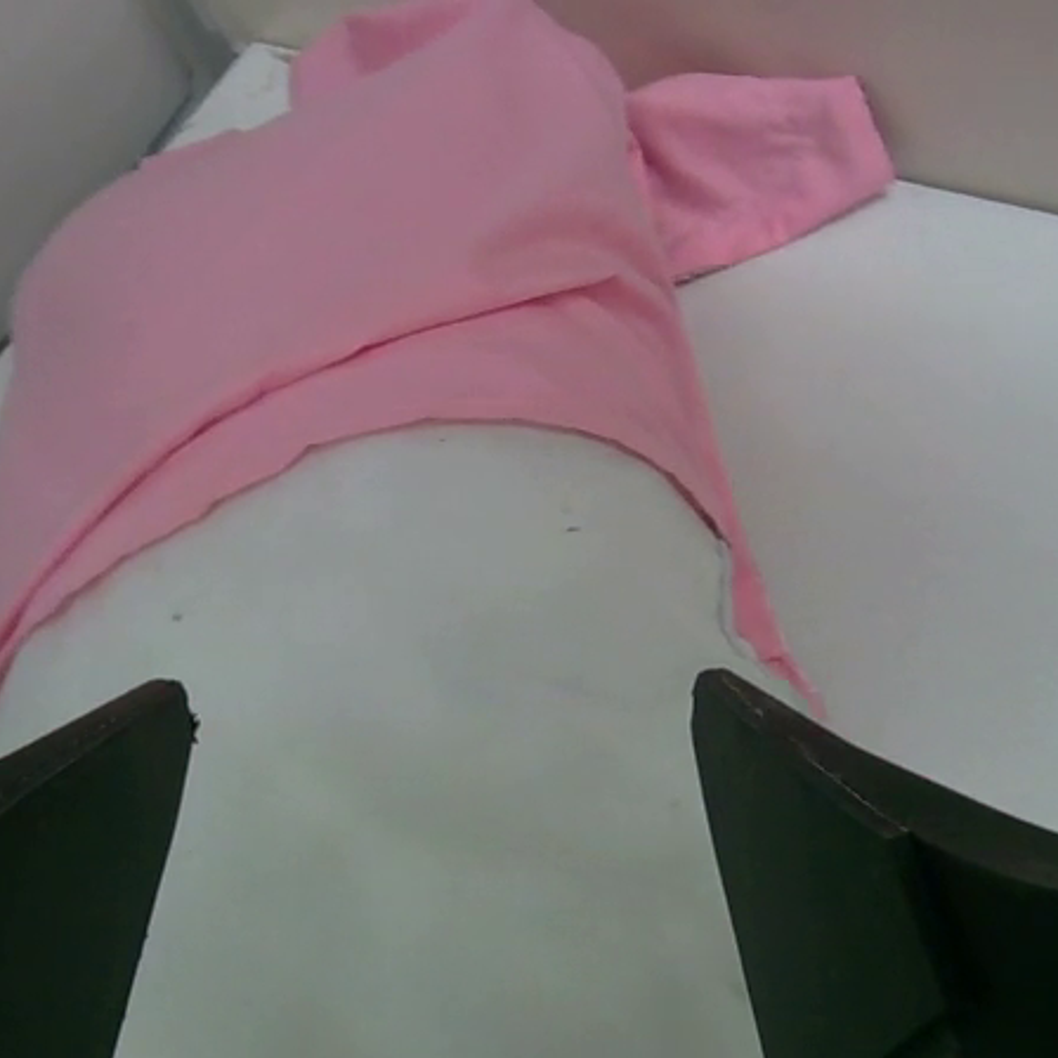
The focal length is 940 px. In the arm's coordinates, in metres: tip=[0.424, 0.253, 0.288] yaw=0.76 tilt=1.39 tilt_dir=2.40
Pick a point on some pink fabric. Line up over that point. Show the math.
Pink fabric: pixel (454, 242)
Where the gripper would land: (676, 916)
Offset right in the picture ≈ -0.030 m
Offset up in the picture ≈ 0.204 m
Picture right, in the arm's axes = (cos(yaw), sin(yaw)) = (cos(0.76), sin(0.76)) = (0.725, 0.689)
Picture up, in the arm's axes = (-sin(yaw), cos(yaw)) = (-0.689, 0.725)
Move = offset right · picture right + offset up · picture up = -0.030 · (0.725, 0.689) + 0.204 · (-0.689, 0.725) = (-0.162, 0.127) m
Goal = tip + move = (0.424, 0.253) + (-0.162, 0.127) = (0.262, 0.380) m
Length of the move = √((-0.162)² + 0.127²) = 0.206 m
Lined up to begin with (within 0.02 m)? 0.206 ≥ 0.02, so no
